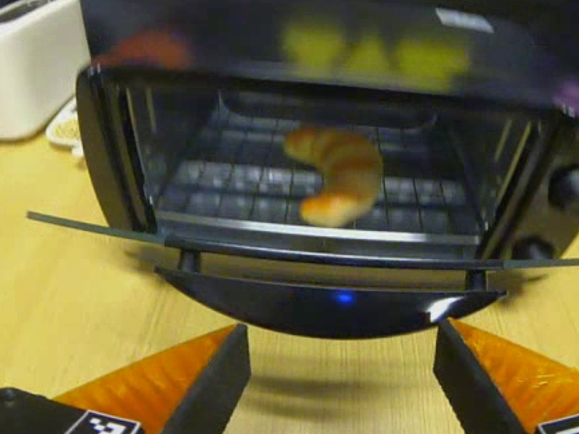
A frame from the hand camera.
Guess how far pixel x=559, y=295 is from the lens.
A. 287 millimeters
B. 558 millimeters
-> A
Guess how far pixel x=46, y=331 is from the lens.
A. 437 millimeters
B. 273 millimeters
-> B
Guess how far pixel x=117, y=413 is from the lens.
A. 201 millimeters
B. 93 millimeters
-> B
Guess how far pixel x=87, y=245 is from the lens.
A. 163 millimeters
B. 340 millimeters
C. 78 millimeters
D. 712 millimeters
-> B
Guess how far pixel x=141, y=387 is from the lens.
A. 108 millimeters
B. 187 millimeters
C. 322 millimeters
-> A
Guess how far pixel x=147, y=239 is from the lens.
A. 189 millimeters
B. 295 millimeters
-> B
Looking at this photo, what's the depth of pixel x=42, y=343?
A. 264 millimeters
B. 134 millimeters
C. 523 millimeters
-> A
